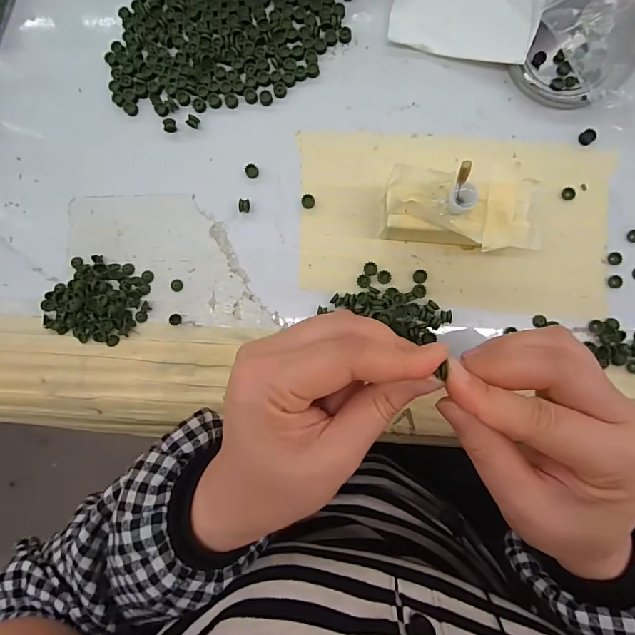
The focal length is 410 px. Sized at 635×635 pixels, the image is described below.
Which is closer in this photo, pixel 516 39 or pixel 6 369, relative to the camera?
pixel 516 39

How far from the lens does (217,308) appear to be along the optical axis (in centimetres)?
27.3

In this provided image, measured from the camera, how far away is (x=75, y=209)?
0.284 m

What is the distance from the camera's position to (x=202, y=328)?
274mm

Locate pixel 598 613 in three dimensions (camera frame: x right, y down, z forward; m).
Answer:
(0.140, 0.147, 0.204)

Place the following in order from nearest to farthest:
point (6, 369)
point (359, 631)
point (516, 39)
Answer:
point (359, 631) < point (516, 39) < point (6, 369)

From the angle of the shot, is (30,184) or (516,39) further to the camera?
(30,184)

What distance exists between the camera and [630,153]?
0.250 metres

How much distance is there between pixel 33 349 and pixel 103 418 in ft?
0.218

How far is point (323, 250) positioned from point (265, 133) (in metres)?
0.090

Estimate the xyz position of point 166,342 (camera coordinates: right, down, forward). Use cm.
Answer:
(-10.0, 1.6, 27.1)

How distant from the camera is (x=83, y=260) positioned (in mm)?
282

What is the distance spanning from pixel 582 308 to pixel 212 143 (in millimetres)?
265

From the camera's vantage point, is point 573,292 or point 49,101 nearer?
point 573,292

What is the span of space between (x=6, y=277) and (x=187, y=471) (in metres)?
0.197

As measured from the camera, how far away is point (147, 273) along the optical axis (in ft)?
0.909

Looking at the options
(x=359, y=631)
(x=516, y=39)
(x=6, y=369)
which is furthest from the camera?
(x=6, y=369)

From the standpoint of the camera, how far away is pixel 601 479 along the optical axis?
16.4 centimetres

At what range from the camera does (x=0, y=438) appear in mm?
1476

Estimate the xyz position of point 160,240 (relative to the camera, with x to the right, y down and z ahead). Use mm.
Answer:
(-107, -53, 276)

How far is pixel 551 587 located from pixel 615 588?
30 mm

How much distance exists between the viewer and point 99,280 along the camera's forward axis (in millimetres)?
273

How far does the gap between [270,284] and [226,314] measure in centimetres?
3.5
